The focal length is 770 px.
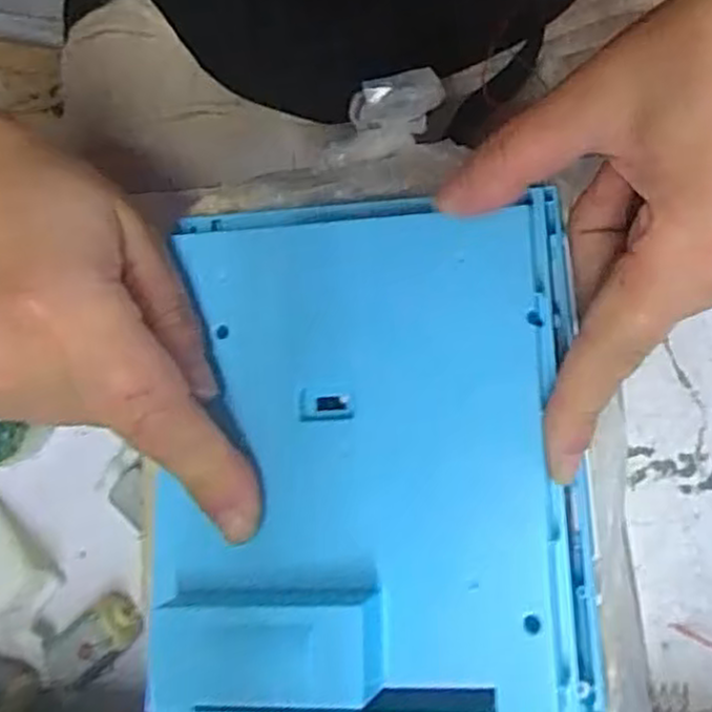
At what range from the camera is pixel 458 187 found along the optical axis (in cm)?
22.1

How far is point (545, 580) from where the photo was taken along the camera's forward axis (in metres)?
0.222

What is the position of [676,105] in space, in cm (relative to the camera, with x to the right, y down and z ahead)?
(8.3, -6.5, 18.1)

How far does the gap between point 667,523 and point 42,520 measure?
0.231 metres

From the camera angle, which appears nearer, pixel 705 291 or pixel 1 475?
pixel 705 291

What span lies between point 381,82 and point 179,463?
0.443 feet

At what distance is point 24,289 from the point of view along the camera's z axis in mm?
223

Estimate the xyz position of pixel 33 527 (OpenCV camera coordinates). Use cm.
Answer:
(-11.3, 5.7, 33.3)

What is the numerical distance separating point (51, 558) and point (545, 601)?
0.193m

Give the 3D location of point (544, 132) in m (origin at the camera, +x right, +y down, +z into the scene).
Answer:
(0.053, -0.063, 0.204)

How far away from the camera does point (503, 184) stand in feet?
0.700

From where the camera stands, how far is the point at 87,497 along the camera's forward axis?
1.090ft

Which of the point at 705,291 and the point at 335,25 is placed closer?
the point at 705,291

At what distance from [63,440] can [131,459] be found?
3.6 cm

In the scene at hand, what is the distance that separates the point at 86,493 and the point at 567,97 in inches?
9.27

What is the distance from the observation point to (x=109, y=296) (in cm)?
23.0

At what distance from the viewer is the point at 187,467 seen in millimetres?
236

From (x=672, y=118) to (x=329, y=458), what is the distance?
0.139 meters

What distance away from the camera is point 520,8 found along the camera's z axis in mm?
333

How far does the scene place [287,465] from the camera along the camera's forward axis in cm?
24.7
